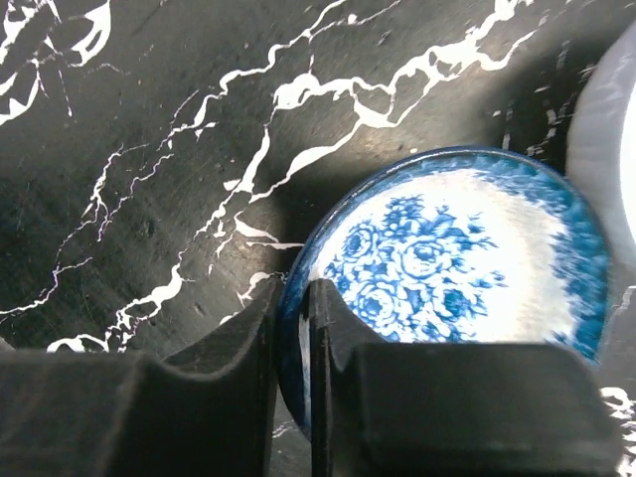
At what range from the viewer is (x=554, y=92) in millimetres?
169

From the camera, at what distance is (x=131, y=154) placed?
173 mm

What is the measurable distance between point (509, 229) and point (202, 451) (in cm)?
14.9

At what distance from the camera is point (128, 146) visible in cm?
17.2

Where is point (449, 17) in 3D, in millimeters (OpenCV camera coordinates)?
(55, -95, 163)

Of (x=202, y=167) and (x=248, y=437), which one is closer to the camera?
(x=248, y=437)

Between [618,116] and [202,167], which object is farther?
[202,167]

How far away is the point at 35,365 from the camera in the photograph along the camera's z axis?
0.106ft

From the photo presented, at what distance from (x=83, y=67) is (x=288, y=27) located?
8.9 cm

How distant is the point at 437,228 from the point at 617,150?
68 mm

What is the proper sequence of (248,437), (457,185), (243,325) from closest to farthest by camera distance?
(248,437), (243,325), (457,185)

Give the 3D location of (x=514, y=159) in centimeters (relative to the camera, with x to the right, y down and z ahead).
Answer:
(6.9, -2.9, 13.7)

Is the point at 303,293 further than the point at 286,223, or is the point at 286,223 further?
the point at 286,223

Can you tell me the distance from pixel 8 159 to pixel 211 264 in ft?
0.331

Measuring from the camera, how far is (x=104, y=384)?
0.031 metres

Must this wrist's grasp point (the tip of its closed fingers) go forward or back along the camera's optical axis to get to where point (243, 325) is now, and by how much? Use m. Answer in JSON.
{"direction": "back", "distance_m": 0.054}

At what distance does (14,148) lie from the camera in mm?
172

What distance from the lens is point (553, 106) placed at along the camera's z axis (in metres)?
0.170

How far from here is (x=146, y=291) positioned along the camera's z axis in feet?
0.605

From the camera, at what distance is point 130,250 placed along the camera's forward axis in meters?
0.181

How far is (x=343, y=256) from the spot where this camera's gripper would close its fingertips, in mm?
25

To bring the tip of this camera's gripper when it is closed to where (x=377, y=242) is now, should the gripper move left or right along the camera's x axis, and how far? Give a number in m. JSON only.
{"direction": "right", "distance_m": 0.033}

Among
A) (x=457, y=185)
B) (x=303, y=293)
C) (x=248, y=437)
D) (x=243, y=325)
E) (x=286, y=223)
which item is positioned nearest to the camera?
(x=248, y=437)

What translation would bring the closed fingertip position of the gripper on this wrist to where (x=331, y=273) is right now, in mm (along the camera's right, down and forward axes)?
(13, -4, 12)

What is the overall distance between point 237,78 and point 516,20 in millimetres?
121

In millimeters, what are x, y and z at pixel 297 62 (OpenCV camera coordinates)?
(-9, -77, 166)
